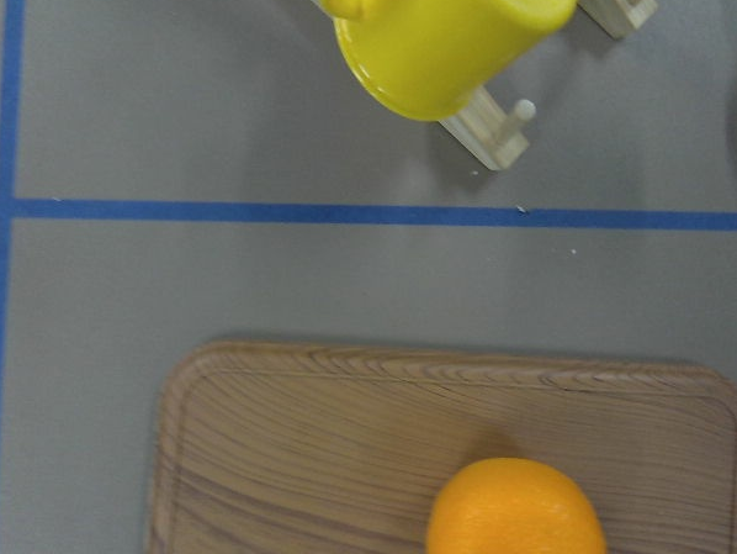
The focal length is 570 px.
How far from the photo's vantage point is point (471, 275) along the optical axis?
29.0 centimetres

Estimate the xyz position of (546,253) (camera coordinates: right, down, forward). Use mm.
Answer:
(91, -12, 293)

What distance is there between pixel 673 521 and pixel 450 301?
0.500ft

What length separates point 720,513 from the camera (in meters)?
0.282

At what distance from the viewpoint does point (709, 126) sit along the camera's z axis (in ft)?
0.987

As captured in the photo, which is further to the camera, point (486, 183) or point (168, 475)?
point (486, 183)

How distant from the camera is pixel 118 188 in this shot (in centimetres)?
27.9

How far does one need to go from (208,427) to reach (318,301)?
0.078 m

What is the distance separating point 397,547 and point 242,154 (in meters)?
0.203

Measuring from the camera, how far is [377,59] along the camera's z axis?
0.700ft

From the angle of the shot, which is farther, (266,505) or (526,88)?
(526,88)

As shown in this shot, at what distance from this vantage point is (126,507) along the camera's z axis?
27.1cm

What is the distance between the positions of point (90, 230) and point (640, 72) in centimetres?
29.0

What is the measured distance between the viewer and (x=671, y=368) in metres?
0.286

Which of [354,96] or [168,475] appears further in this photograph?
[354,96]

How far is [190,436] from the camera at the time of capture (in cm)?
26.3

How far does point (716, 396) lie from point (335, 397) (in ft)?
0.630

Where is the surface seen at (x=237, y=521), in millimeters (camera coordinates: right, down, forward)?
(-61, 113, 263)

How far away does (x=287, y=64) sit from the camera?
0.931 ft

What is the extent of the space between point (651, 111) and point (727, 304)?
0.108 metres

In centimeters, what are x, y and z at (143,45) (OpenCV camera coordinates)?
(-11.0, -11.4, 28.1)
